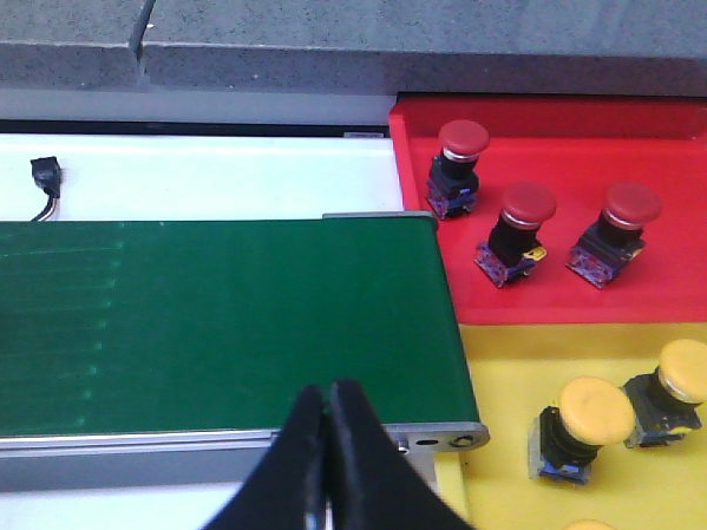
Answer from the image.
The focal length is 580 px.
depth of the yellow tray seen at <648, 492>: 34.8 centimeters
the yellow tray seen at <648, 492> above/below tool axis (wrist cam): Down 17.5 centimeters
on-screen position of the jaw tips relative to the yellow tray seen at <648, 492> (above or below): Above
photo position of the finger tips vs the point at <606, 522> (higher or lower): Higher
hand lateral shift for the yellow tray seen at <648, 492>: Right 18.7 centimeters
